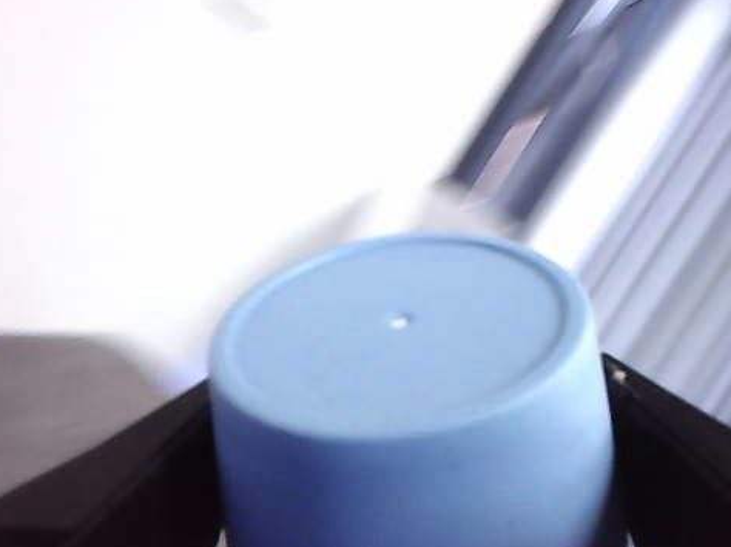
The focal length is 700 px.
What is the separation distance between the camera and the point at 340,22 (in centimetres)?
88.3

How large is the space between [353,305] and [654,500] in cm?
5.5

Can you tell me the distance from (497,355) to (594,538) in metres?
0.029

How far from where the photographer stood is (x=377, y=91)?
1.016 metres

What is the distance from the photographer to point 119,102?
2.374 feet

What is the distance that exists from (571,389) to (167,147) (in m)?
0.773

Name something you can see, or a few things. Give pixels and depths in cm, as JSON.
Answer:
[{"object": "blue cup", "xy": [403, 406], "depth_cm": 8.7}]

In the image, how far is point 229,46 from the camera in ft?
2.560

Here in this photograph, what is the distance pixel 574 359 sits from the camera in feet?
0.295

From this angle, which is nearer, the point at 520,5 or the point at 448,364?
the point at 448,364

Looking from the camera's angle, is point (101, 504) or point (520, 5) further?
point (520, 5)

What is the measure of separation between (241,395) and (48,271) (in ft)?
2.536

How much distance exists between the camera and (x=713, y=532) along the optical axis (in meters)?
0.091

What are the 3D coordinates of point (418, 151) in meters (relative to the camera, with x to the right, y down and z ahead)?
(0.091, -0.208, 1.183)

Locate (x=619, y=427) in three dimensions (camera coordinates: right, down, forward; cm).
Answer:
(4.3, 2.6, 11.7)

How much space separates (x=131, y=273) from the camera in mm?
887

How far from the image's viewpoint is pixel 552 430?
0.288ft

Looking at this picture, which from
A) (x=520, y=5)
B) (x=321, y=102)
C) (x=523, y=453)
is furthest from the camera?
(x=520, y=5)
